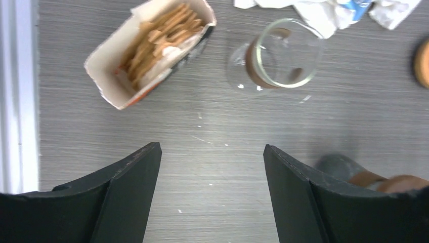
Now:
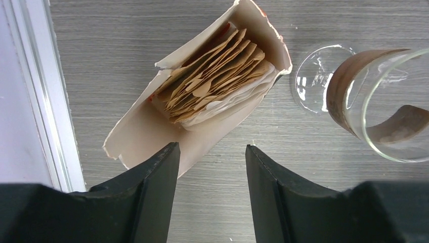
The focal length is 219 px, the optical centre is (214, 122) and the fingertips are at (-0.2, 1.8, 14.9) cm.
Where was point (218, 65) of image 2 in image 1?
[172, 23]
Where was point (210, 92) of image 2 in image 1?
[166, 41]
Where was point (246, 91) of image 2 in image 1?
[192, 40]
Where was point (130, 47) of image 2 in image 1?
[103, 32]
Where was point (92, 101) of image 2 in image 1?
[62, 74]
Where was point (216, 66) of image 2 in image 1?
[171, 24]
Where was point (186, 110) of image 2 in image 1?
[147, 58]
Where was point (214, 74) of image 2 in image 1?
[169, 30]
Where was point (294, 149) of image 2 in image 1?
[231, 122]
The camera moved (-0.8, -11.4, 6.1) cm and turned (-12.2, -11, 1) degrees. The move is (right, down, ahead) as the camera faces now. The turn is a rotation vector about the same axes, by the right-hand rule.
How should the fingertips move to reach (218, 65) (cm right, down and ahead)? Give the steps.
In image 1: (172, 23)
Lens distortion: small
Without the rotation = (172, 23) rotated by (12.2, 11, -1) degrees = (210, -37)
Shift in y = -37 - 65 = -102 px
Pixels from centre = -37 - 122 = -159 px
Depth = (focal length × move down - pixels from centre × move ahead) / shift = (219 × (-11.4) - (-159) × 6.1) / (-102) = (-2496.6 - (-969.9)) / (-102) = -1526.7 / (-102) = 15.0 cm
Right of the camera = (x - centre x) × depth / focal length = (218 - 214) × 15.0 / 219 = 0.3 cm
Down from the camera = (y - centre y) × depth / focal length = (65 - 122) × 15.0 / 219 = -3.9 cm
From the fingertips = (right, down, depth) - fingertips = (0.3, -3.9, 15.0) - (-0.2, 1.8, 14.9) = (0.5, -5.7, 0.1) cm
Between the fingers? no
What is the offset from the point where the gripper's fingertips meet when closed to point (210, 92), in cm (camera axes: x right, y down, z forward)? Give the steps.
In image 1: (166, 41)
Lens distortion: small
Without the rotation = (166, 41) rotated by (12.2, 11, -1) degrees = (204, -14)
Shift in y = -14 - 92 = -106 px
Pixels from centre = -14 - 122 = -136 px
Depth = (focal length × move down - pixels from centre × move ahead) / shift = (219 × (-11.4) - (-136) × 6.1) / (-106) = (-2496.6 - (-829.6)) / (-106) = -1667 / (-106) = 15.7 cm
Right of the camera = (x - centre x) × depth / focal length = (210 - 214) × 15.7 / 219 = -0.3 cm
Down from the camera = (y - centre y) × depth / focal length = (92 - 122) × 15.7 / 219 = -2.2 cm
From the fingertips = (right, down, depth) - fingertips = (-0.3, -2.2, 15.7) - (-0.2, 1.8, 14.9) = (-0.1, -4.0, 0.8) cm
Between the fingers? no
